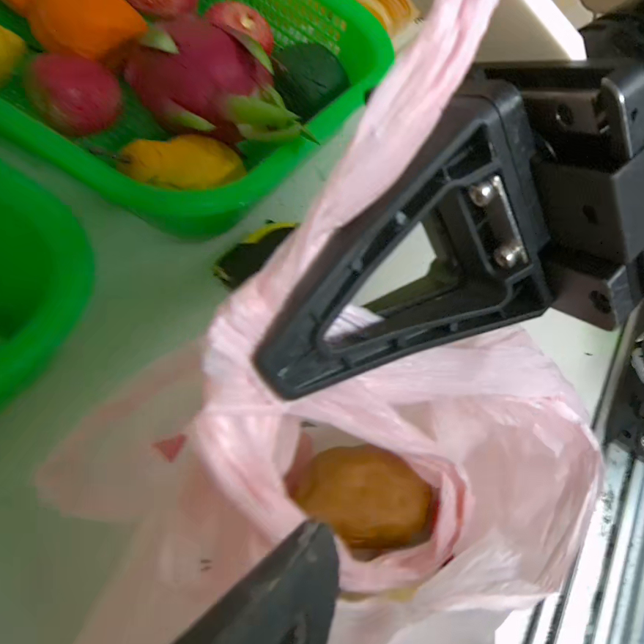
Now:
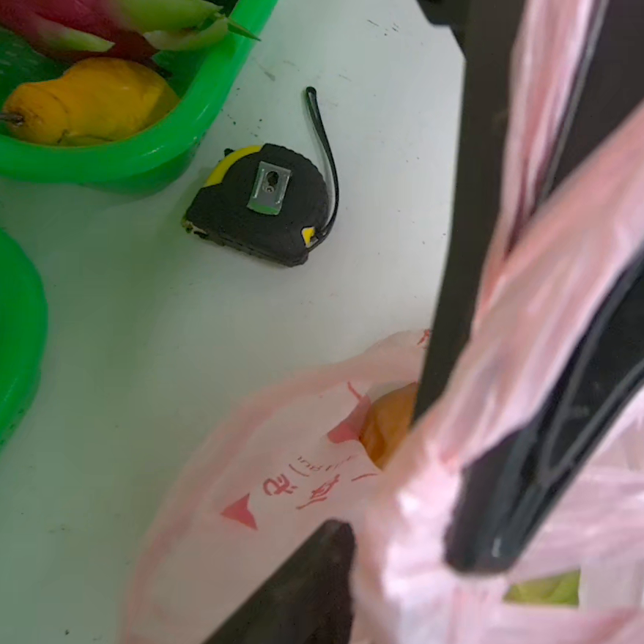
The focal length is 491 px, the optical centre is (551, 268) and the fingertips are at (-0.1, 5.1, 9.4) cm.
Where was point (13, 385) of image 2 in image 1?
[29, 355]
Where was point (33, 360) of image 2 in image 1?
[55, 342]
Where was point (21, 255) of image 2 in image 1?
[89, 251]
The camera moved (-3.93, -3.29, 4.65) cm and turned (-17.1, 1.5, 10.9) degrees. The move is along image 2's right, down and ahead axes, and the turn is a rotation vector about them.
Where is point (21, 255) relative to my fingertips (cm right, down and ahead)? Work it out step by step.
Same point in image 1: (89, 251)
Lens distortion: small
Corrected for the turn = (89, 251) rotated by (17.1, -1.5, -10.9) degrees = (41, 194)
Disparity in y = 194 - 255 = -61 px
Pixels from centre = 194 - 268 = -74 px
Depth = (focal length * move down - pixels from centre * move ahead) / disparity = (491 * (-3.29) - (-74) * 4.65) / (-61) = (-1615.39 - (-344.1)) / (-61) = -1271.29 / (-61) = 20.8 cm
Right of the camera = (x - centre x) * depth / focal length = (21 - 551) * 20.8 / 491 = -22.5 cm
Down from the camera = (y - centre y) * depth / focal length = (255 - 268) * 20.8 / 491 = -0.6 cm
Offset = (right, down, depth) - fingertips = (-22.5, -0.6, 20.8) - (-0.1, 5.1, 9.4) = (-22.4, -5.7, 11.4) cm
If I closed now, would that point be between the fingertips? no
